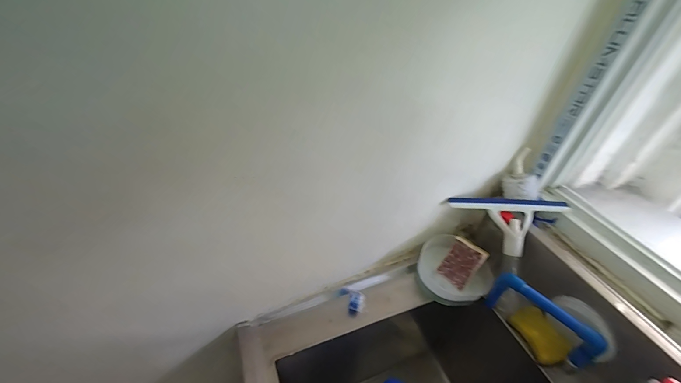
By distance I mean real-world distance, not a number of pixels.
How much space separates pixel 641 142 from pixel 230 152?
2.864 feet

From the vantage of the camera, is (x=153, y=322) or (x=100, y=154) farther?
(x=153, y=322)

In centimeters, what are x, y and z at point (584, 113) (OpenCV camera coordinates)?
(45.2, -14.4, 54.9)

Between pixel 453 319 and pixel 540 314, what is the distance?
308 millimetres

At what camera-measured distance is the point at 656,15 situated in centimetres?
44.2

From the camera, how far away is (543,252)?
1.878 feet

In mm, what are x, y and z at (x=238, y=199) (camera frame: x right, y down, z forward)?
(-132, 10, 383)

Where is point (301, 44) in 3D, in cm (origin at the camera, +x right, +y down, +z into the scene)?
(-4.6, -17.3, 34.9)

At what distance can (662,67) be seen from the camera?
1.841 ft

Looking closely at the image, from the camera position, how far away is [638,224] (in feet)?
2.230

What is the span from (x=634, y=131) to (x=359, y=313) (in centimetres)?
73.7

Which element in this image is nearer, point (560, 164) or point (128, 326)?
point (128, 326)

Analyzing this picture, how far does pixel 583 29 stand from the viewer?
1.646 feet

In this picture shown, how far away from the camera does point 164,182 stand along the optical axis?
288 millimetres

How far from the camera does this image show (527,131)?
0.621 m

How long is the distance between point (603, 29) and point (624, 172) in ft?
1.350

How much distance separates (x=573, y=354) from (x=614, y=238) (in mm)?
233

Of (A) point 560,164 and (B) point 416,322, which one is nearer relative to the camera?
(A) point 560,164

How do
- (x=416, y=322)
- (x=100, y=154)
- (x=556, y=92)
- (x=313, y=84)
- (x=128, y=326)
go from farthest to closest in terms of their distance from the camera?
(x=416, y=322) > (x=556, y=92) > (x=128, y=326) > (x=313, y=84) > (x=100, y=154)

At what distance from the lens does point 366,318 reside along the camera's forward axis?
0.606m

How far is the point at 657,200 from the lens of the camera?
726 millimetres

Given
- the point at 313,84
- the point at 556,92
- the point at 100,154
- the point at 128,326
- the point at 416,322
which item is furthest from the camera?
the point at 416,322

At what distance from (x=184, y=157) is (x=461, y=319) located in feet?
2.828
